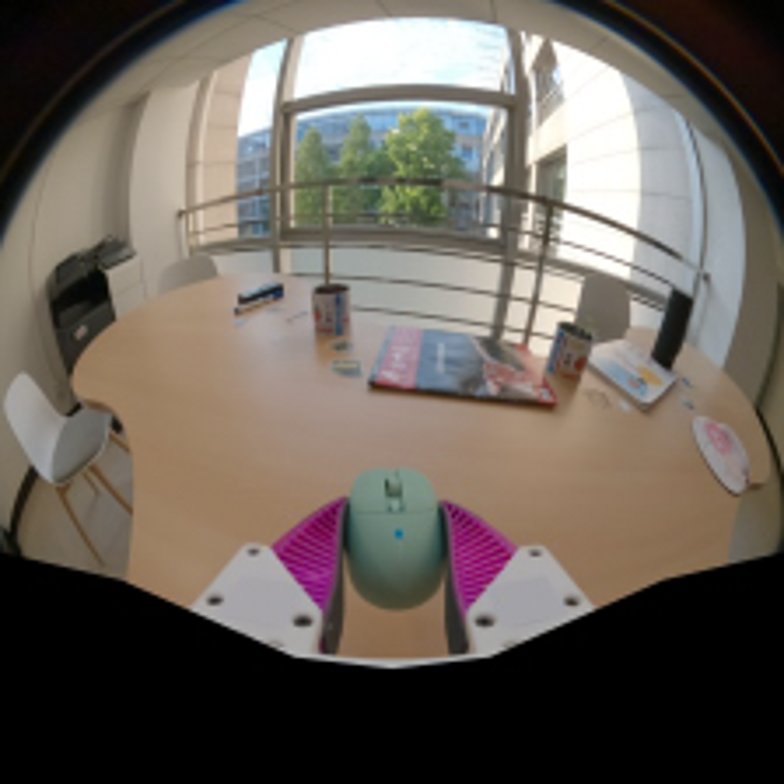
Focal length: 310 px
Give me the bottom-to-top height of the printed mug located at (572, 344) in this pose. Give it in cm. Roughly 8.2 centimetres
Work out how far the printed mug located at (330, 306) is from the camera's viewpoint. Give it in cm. Roughly 53.3 centimetres
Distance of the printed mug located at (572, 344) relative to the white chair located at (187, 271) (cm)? Roughly 166.4 centimetres
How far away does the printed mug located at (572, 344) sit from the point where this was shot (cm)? Roughly 43.1 centimetres
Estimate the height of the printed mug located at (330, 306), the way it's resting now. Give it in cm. Roughly 8.0 centimetres
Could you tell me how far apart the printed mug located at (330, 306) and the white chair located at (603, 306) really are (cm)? Roughly 131.8 centimetres
